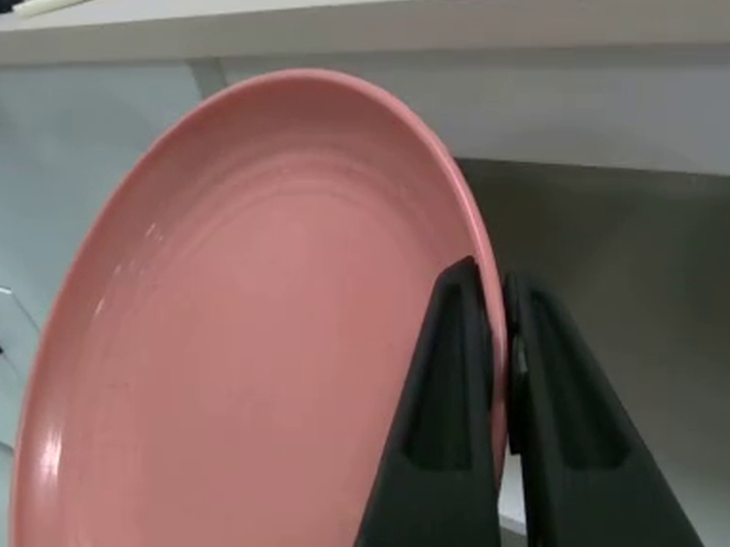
Query: What distance is there between the point at (50, 479) and the plate at (243, 355)? Tell me briefly.
Result: Looks like 0.072 m.
Query: Which object has the greater depth, the point at (283, 65) or the plate at (243, 355)? Answer in a sentence.
Result: I think the point at (283, 65).
Query: I'd like to know the distance between the point at (241, 500) and the point at (96, 191). Tell me briefly.
Result: approx 0.331 m
Query: Ranking the point at (50, 479) and the point at (96, 191) by distance from the camera, which comes out farther? Tell me briefly.
Result: The point at (96, 191), I'd say.
Query: In this picture, how far from the camera is the point at (241, 500)? Answer in a sentence.
Result: The camera is 0.161 m from the point at (241, 500).
Query: Tell me how far into the scene the point at (338, 521) sits, measured from the camera. Answer in a sentence.
Result: I'd say 0.140 m.
Query: Which is the more faraway one, the point at (115, 172) or the point at (431, 517)? Tell me briefly.
Result: The point at (115, 172), by depth.
Query: how far the point at (283, 65) from the point at (431, 517)
Answer in a sentence.
Result: My estimate is 0.229 m.
